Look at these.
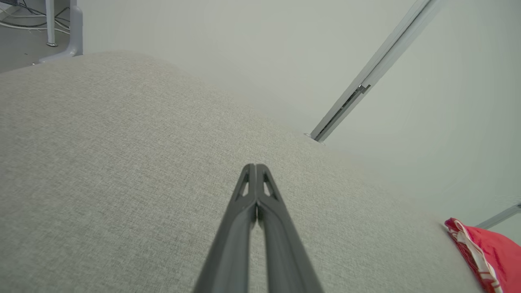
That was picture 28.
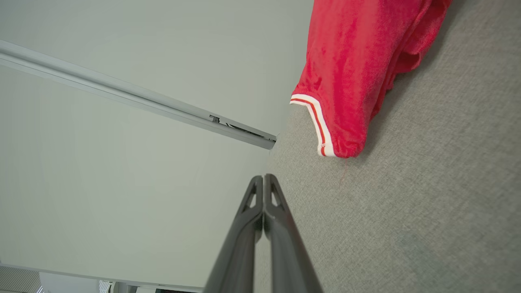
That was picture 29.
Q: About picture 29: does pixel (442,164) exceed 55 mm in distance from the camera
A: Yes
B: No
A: A: Yes
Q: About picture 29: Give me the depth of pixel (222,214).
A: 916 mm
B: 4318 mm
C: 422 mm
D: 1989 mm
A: A: 916 mm
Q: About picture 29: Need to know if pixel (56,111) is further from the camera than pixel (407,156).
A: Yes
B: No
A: A: Yes
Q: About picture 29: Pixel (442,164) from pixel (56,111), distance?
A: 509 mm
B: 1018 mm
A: B: 1018 mm
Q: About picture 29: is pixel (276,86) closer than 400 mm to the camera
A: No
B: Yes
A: A: No
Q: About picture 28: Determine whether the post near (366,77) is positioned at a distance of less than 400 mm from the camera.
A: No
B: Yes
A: A: No
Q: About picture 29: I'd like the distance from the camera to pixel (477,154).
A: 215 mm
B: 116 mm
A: B: 116 mm
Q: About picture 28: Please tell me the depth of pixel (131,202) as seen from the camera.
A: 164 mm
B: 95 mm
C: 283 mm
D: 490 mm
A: A: 164 mm
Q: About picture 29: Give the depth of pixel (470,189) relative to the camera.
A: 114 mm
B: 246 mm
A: A: 114 mm
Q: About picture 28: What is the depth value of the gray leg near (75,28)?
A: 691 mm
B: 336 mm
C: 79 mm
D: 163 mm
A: A: 691 mm
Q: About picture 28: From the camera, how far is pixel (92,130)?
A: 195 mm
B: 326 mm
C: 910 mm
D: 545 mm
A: A: 195 mm
